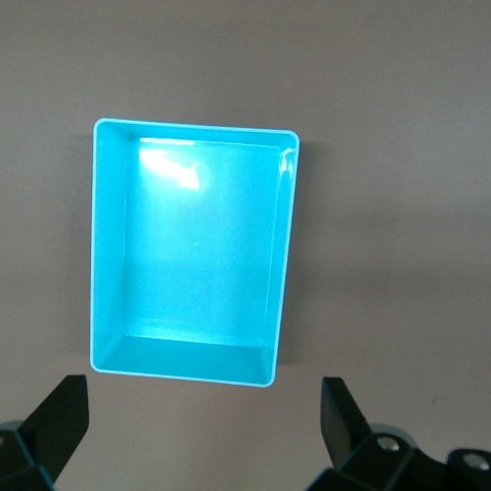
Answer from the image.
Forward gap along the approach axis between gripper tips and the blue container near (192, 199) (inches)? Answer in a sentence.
The axial distance from the jaws to the blue container near (192, 199) is 16.6 inches.
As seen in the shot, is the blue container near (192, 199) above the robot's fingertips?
Yes.
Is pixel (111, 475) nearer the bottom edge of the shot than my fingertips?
Yes.
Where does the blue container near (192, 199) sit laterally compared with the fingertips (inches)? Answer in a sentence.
The side-to-side move that centers the gripper on the blue container near (192, 199) is 1.7 inches to the left.
